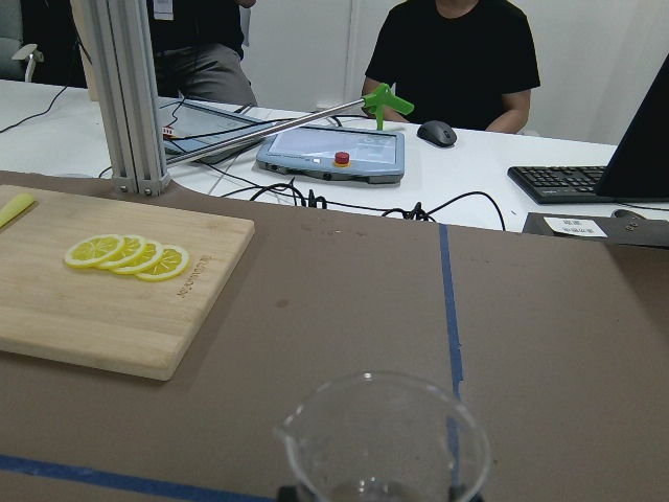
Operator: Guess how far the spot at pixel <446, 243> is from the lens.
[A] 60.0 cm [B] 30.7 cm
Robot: A
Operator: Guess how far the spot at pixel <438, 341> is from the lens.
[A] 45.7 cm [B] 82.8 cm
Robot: A
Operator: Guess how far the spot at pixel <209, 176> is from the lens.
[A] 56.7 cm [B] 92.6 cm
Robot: B
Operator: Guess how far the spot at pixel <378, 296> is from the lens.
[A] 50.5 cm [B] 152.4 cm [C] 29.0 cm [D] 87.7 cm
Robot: A
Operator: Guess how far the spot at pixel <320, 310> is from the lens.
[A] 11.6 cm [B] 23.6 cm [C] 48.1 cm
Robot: C
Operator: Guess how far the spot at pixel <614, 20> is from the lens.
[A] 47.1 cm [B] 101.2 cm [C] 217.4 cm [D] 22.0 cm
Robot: C
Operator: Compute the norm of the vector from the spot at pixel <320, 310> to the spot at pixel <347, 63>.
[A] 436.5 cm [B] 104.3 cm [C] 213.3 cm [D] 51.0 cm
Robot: C
